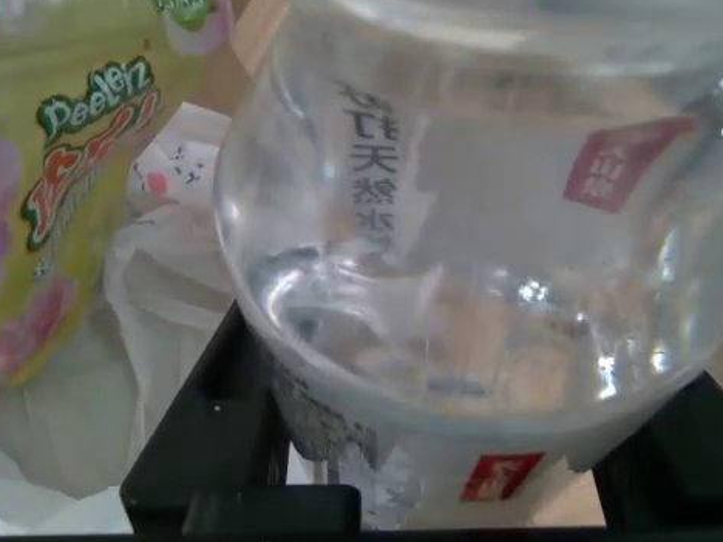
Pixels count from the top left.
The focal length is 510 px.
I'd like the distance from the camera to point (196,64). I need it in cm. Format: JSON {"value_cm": 20.6}
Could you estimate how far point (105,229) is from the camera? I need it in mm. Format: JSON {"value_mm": 236}
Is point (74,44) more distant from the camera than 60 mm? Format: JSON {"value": true}
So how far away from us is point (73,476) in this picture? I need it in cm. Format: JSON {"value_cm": 22.5}
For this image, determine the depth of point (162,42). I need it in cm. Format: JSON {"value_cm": 18.2}
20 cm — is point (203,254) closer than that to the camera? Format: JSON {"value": false}
